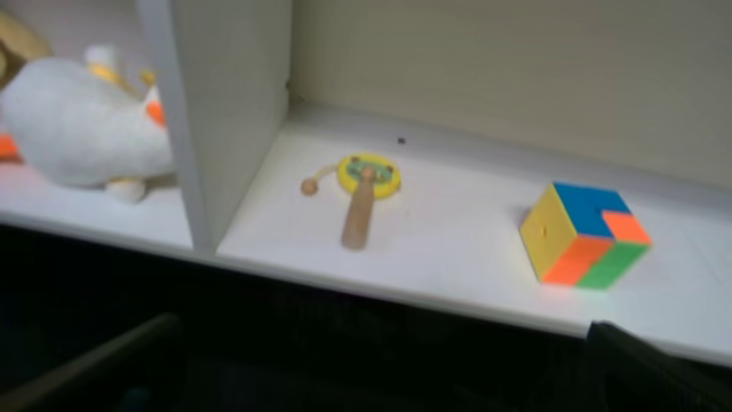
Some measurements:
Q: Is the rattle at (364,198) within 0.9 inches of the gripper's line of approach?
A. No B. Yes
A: A
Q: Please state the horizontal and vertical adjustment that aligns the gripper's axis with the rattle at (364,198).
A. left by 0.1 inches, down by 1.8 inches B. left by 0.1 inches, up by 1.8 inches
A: A
